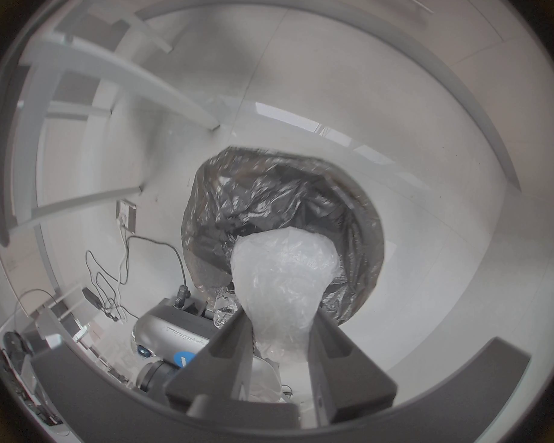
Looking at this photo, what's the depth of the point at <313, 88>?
The picture puts the point at <313, 88> at a depth of 31.1 centimeters.
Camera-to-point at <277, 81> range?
Measured from the camera, the point at <277, 81> is 31.1 centimeters away.
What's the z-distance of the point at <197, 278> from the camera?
From where the picture was taken, the point at <197, 278> is about 16.0 centimeters away.
